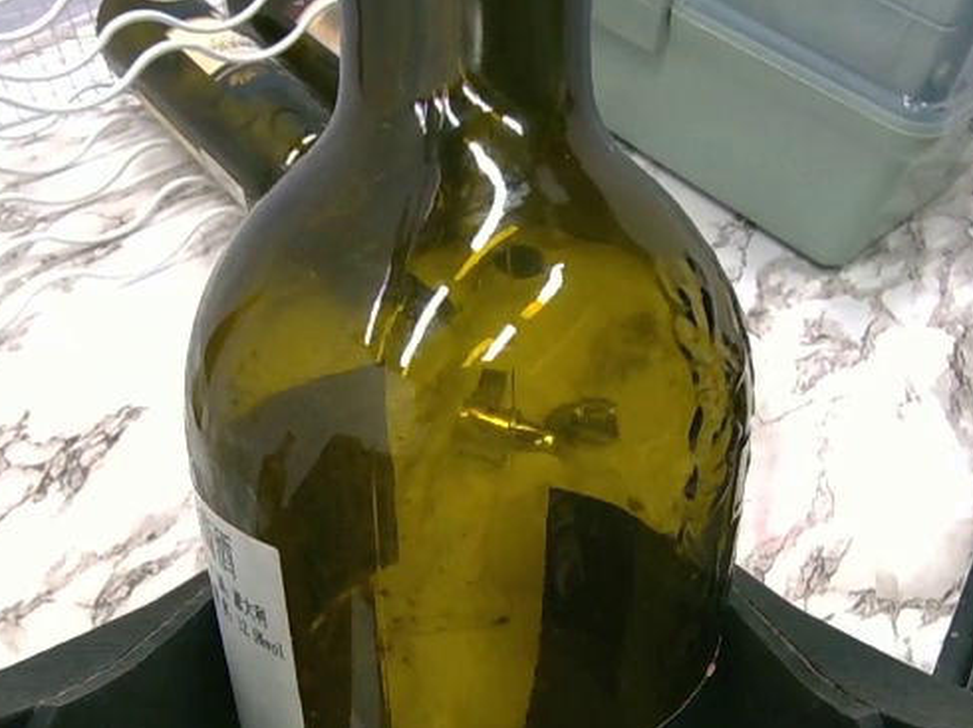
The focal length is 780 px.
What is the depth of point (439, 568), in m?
0.08
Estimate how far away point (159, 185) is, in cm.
48.5
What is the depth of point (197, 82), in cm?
42.4
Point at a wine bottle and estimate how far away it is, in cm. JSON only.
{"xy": [467, 389], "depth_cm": 7.6}
